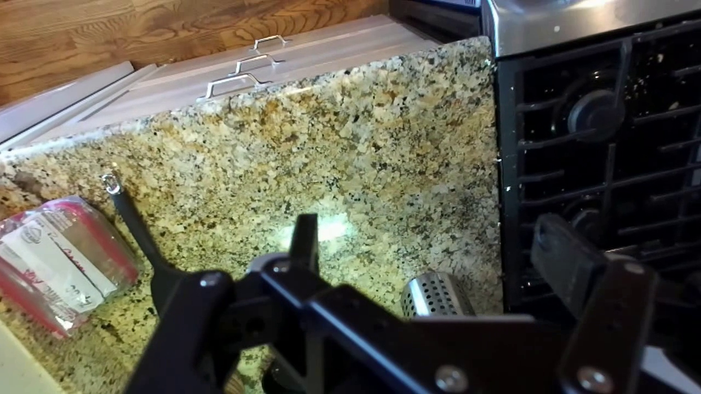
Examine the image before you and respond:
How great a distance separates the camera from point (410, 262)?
2.393 ft

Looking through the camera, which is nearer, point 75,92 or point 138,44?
point 75,92

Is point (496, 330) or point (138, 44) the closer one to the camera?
point (496, 330)

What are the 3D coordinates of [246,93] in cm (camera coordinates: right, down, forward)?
(-15.1, -14.8, 57.1)

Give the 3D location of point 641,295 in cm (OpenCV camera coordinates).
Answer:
(7.2, 2.5, 10.1)

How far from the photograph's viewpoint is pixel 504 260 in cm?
73.5

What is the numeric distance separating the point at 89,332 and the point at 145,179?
29.5 cm

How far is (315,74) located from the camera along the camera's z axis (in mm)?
590

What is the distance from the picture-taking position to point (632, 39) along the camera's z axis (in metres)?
0.551

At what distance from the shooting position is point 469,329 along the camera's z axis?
9.4 cm

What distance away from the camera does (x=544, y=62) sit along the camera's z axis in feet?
1.827

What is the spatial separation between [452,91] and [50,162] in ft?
1.955

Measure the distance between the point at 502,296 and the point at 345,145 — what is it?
44.4 cm

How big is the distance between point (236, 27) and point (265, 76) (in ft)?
2.736

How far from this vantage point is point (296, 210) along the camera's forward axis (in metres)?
0.659

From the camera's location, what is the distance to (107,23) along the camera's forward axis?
140.5 cm

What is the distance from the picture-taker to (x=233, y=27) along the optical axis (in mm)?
1428

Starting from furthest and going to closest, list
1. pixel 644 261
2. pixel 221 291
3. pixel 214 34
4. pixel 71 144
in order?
pixel 214 34
pixel 644 261
pixel 71 144
pixel 221 291

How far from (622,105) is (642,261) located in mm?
314

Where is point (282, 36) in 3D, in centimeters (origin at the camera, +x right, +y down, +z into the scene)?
(-25.0, -57.1, 141.9)

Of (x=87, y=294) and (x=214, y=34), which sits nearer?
(x=87, y=294)

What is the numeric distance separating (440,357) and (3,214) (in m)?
0.777

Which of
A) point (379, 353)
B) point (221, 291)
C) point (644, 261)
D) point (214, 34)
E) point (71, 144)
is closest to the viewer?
point (379, 353)
